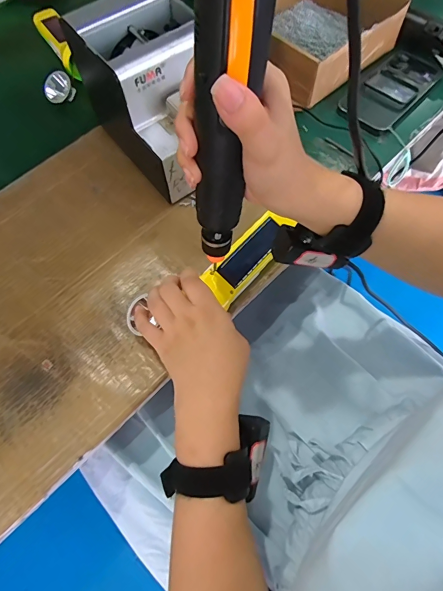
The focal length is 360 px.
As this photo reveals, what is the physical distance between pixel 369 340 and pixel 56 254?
40.7 centimetres

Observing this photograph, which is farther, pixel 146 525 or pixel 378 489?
pixel 146 525

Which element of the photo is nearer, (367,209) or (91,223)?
(367,209)

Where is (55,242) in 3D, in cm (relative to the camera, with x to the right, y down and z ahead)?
(-20.1, -6.4, 43.9)

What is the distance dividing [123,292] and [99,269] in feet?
0.145

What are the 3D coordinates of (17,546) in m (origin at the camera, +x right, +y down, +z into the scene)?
(-0.633, 0.779, 1.127)

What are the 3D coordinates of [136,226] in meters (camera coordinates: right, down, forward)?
(-0.105, -0.086, 0.448)

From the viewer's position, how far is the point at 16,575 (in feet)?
3.611

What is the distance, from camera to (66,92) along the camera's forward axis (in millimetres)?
540

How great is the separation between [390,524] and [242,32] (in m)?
0.247

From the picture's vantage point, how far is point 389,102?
508 mm

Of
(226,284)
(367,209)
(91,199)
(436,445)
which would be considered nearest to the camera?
(436,445)

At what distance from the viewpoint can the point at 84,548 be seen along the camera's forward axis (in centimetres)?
126.5

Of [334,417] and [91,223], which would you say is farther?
[91,223]

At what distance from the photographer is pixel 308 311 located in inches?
20.84

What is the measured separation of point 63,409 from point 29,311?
0.393 feet

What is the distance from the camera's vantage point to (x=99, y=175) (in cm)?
47.5

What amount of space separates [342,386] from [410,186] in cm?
106.6

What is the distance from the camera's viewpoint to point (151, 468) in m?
0.398

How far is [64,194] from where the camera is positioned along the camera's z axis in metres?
0.464

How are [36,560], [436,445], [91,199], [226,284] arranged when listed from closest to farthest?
[436,445] → [226,284] → [91,199] → [36,560]

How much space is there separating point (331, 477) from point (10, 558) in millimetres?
1277

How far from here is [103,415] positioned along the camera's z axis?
0.360 metres
